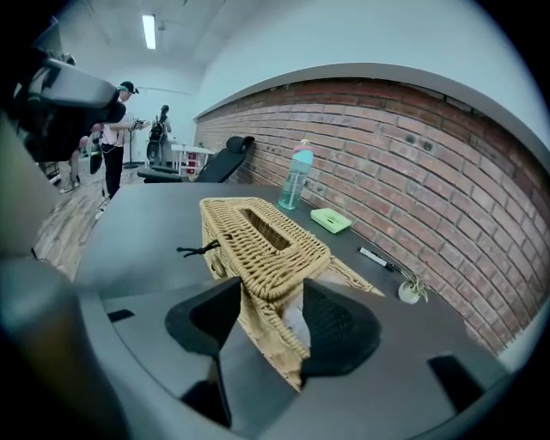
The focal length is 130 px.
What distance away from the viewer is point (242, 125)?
1123 millimetres

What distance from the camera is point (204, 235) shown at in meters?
0.163

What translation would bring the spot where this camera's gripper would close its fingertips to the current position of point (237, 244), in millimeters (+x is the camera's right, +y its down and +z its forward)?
(-33, -23, 30)

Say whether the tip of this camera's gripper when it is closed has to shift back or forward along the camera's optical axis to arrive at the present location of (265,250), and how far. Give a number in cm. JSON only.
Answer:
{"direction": "forward", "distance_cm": 3.6}

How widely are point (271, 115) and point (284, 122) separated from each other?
0.577ft

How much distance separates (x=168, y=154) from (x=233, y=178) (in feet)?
10.179

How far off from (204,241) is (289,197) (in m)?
0.406

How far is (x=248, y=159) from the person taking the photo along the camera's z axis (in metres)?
1.087

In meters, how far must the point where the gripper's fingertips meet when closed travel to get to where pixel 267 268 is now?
0.016

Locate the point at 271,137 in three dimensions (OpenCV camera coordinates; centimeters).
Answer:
(-2.4, -57.9, 85.2)

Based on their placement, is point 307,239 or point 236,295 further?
point 307,239

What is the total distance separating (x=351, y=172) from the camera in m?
0.509

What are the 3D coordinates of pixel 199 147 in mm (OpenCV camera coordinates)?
(-1340, -1249, 1977)

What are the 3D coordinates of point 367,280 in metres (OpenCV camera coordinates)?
(0.241, 0.165, 0.274)

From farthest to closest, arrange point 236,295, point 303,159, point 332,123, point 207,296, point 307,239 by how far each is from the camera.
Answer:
point 332,123, point 303,159, point 307,239, point 236,295, point 207,296

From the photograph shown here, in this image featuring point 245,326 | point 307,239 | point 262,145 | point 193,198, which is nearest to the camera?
point 245,326

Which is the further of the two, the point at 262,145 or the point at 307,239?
the point at 262,145

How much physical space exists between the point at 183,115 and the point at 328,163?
421.0 centimetres

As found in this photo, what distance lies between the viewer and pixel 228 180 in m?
1.442

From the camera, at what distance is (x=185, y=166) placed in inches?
59.82

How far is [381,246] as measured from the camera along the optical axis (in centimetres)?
44.3

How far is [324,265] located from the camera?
0.155m

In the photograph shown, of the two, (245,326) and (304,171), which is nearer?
(245,326)

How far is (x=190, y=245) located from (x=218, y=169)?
868 millimetres

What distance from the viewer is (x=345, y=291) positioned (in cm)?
6.8

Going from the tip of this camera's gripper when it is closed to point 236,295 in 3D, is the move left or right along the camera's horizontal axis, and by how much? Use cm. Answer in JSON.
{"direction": "left", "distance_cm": 2.1}

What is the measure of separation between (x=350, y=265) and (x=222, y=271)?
12.83 inches
